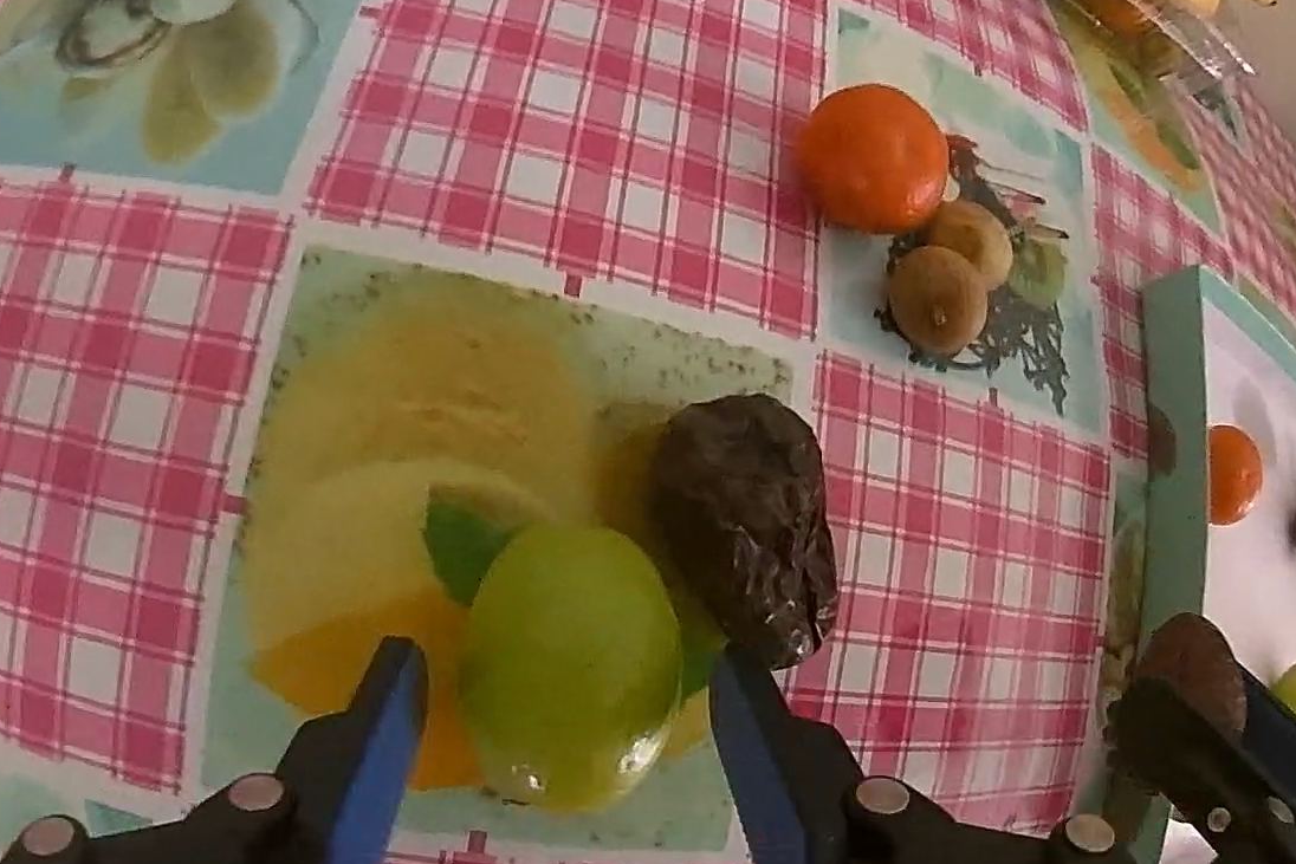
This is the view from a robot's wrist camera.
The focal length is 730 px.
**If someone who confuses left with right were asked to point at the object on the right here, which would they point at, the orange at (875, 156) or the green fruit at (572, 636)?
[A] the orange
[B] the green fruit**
[B]

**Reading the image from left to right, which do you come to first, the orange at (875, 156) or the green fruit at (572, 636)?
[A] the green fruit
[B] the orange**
[A]

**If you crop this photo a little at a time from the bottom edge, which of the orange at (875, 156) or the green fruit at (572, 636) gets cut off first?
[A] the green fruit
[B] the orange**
[A]

